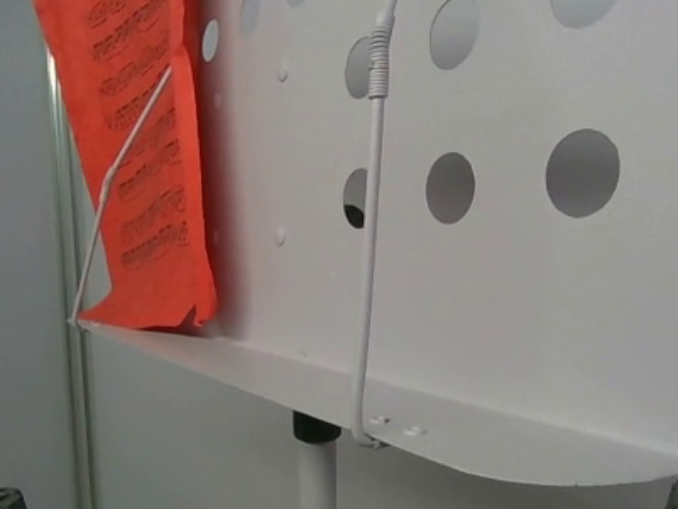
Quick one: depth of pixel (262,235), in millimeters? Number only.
280
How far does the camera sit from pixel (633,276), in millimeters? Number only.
138
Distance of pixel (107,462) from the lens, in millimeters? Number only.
1002
